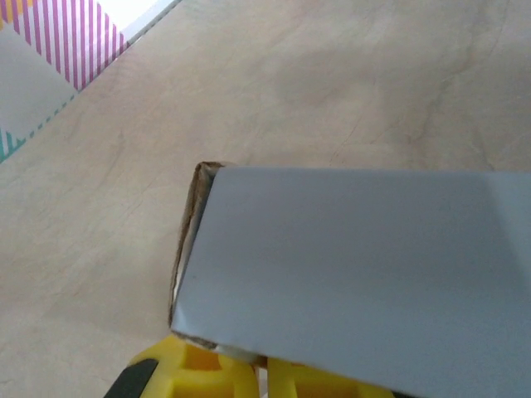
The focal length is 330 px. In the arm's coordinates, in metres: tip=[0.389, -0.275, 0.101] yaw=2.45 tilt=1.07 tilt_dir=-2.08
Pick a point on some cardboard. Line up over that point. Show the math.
Cardboard: at (380, 278)
Spot straight below the gripper: (263, 323)
Error right in the image ≈ 0.032 m
Error up in the image ≈ -0.004 m
Image right, in the arm's axes = (cos(yaw), sin(yaw)) = (cos(2.45), sin(2.45)) = (-0.770, 0.638)
Image up, in the arm's axes = (-sin(yaw), cos(yaw)) = (-0.638, -0.770)
Move = error right × image right + error up × image up = 0.032 × (-0.770, 0.638) + (-0.004) × (-0.638, -0.770) = (-0.022, 0.023) m
Goal = tip + move = (0.389, -0.275) + (-0.022, 0.023) = (0.367, -0.252) m
Length of the move = √((-0.022)² + 0.023²) = 0.032 m
Lined up before the move (within 0.02 m)? 0.032 ≥ 0.02, so no
